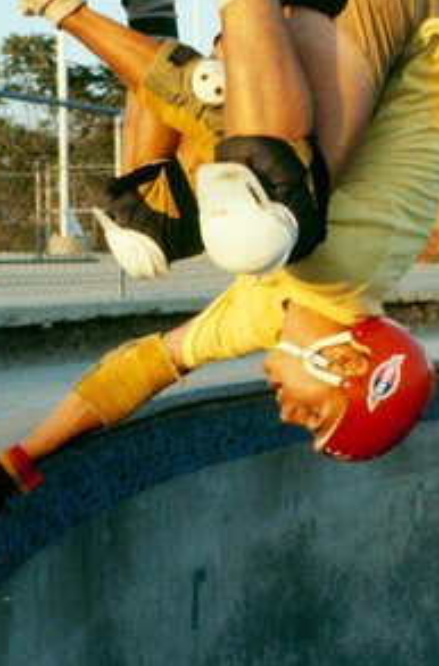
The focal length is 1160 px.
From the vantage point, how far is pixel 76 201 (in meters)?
10.7

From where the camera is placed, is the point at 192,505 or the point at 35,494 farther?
the point at 192,505

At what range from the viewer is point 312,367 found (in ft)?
10.0

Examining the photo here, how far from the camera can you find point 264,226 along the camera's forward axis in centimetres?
234

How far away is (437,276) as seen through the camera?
13826 mm

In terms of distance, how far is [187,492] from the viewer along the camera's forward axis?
14.4 ft

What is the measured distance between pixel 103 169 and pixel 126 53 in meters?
7.55

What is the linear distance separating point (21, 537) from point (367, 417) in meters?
0.99

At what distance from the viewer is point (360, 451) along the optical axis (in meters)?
3.16

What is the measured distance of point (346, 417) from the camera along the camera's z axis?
3039 mm

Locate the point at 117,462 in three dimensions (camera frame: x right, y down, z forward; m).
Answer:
(-0.34, 0.43, 3.84)

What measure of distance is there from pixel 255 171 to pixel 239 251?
170 millimetres

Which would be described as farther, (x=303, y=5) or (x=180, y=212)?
(x=180, y=212)

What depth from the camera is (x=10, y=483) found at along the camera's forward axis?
295 centimetres

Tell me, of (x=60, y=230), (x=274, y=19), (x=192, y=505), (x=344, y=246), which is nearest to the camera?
(x=274, y=19)

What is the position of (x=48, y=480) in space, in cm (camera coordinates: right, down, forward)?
(-49, 43, 333)

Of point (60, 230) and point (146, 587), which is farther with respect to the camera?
point (60, 230)

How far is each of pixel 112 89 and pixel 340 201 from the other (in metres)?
34.6

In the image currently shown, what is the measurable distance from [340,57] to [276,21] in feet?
0.73

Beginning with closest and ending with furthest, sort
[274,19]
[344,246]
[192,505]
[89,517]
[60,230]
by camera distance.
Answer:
[274,19] < [344,246] < [89,517] < [192,505] < [60,230]

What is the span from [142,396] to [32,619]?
0.71 meters

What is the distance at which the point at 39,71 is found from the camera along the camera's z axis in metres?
35.7

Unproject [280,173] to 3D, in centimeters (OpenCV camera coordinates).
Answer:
(13, -33, 238)
